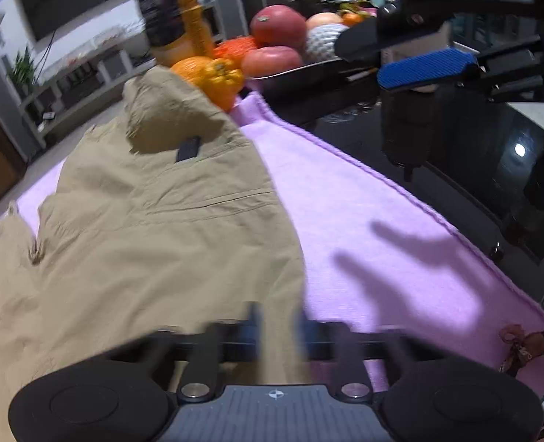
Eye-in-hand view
Say which is nearer to the lens: the lilac towel near (386, 224) or pixel (344, 423).

pixel (344, 423)

Tell me which of pixel (281, 411) and pixel (460, 286) sits nearer to the lens.

pixel (281, 411)

What's the depth of pixel (137, 175) in this frame, in centimetres?

25.8

How much more distant from the viewpoint is pixel (469, 94) than pixel (497, 117), in centimetres?

4.7

How far is pixel (197, 179) from me, looking through this camera, in centimetres?

22.8

Measure pixel (281, 411) to pixel (497, 117), straight line. (Unit: centimetres)

44.1

